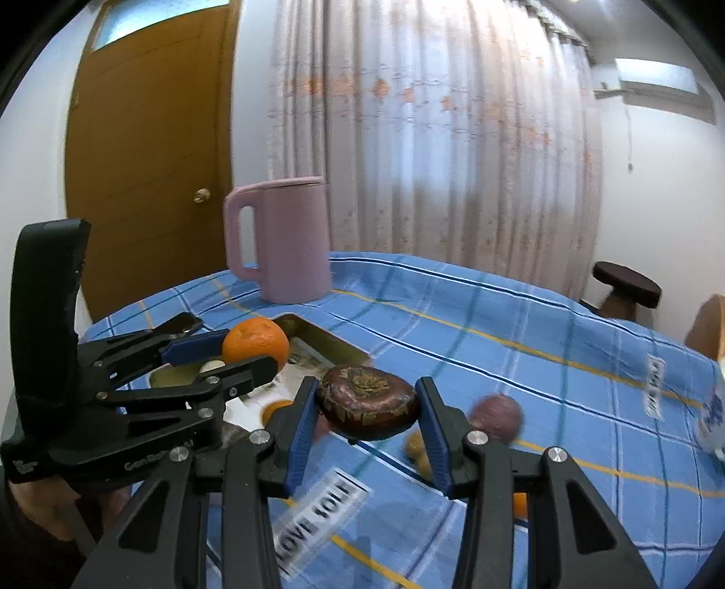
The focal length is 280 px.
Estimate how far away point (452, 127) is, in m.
1.05
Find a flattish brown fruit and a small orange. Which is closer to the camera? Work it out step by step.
Flattish brown fruit: pixel (363, 401), depth ~ 10.1 cm
Small orange: pixel (258, 336), depth ~ 16.9 cm
Comparison: 10.1 < 16.9
Answer: flattish brown fruit
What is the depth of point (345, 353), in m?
0.29
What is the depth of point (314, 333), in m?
0.32
